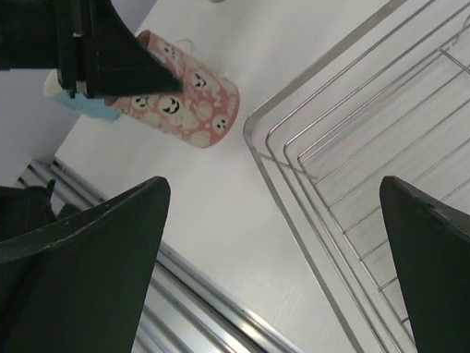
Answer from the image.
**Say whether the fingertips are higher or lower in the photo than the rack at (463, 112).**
In the photo, the fingertips appear lower than the rack at (463, 112).

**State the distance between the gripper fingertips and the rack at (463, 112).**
Around 292 millimeters to the rack at (463, 112).

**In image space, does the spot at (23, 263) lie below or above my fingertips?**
In the photo, the spot at (23, 263) is below the fingertips.

